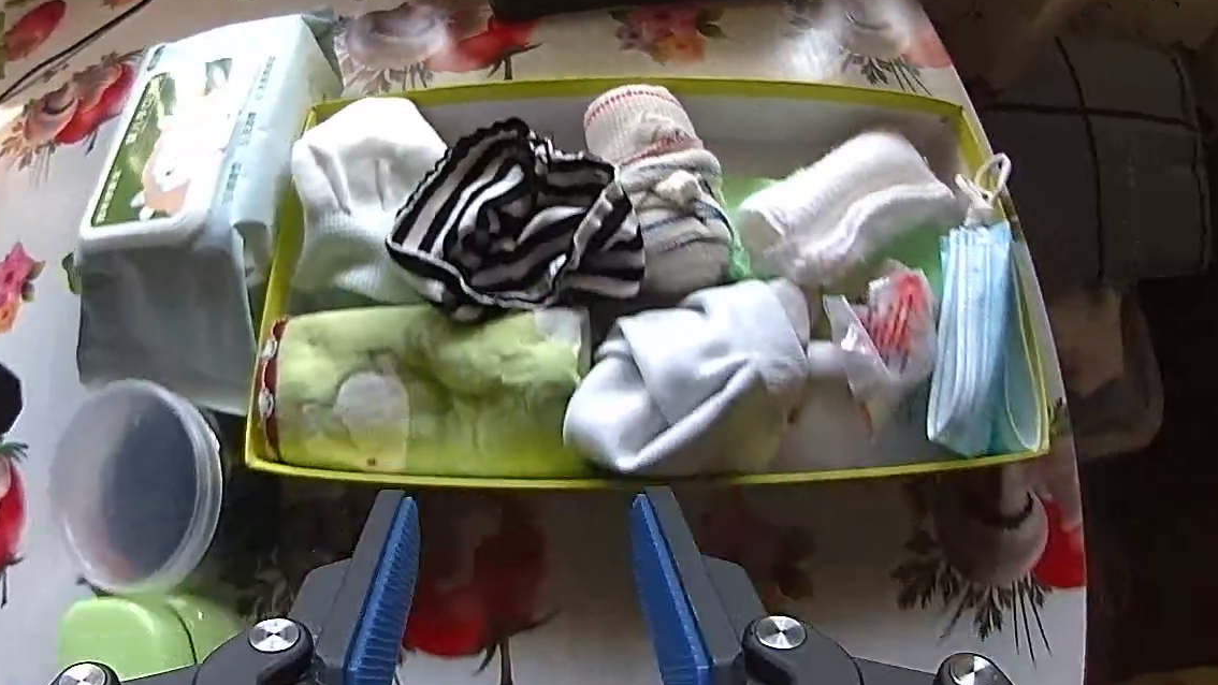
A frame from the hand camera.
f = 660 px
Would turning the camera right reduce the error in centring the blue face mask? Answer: yes
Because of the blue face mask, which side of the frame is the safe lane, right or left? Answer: left
